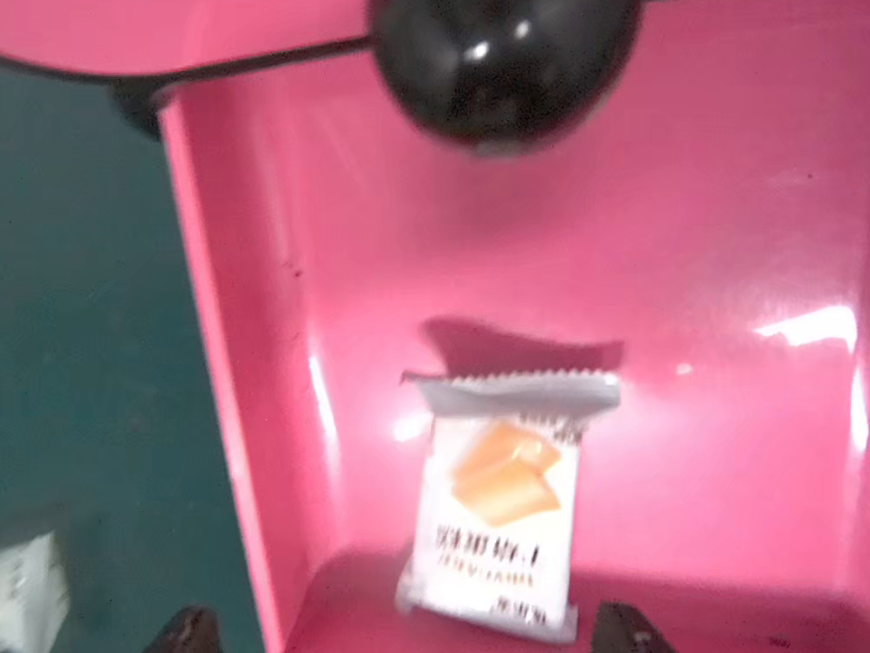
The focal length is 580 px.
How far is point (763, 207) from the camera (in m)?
0.141
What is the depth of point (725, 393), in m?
0.150
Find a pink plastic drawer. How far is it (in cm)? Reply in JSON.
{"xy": [787, 239], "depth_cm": 14.1}
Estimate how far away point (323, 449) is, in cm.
18.7
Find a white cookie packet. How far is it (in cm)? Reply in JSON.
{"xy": [487, 572], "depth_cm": 16.5}
